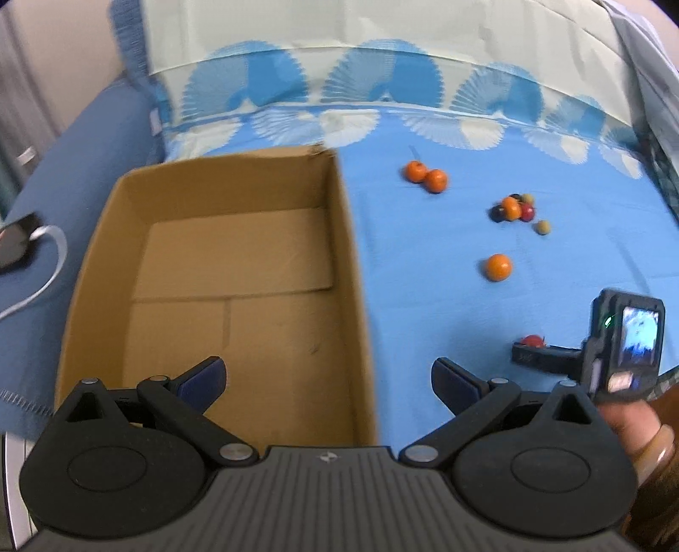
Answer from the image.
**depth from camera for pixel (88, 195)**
About 12.9 inches.

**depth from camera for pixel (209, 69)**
About 19.1 inches.

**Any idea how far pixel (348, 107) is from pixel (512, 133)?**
About 15.3 inches.

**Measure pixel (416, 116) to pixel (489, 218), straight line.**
About 11.6 inches.

